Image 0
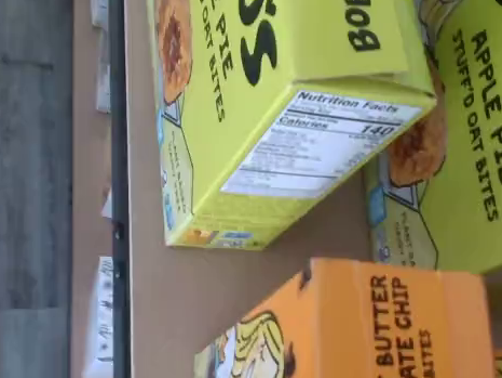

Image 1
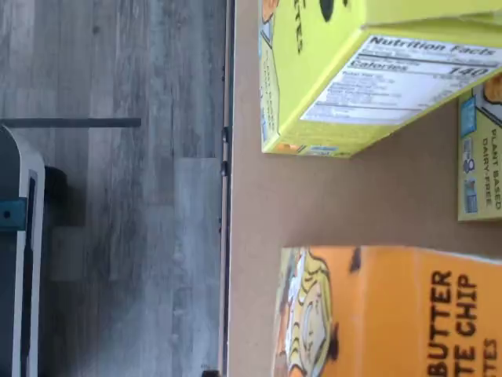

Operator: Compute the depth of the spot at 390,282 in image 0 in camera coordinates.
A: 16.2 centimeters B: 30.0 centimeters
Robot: A
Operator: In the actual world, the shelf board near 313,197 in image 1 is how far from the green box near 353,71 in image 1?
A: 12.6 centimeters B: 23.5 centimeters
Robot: A
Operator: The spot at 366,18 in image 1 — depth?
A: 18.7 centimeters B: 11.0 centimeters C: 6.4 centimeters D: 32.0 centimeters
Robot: B
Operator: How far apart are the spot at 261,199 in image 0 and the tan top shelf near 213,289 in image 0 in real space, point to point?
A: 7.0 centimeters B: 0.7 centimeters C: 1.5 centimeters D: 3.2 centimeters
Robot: A
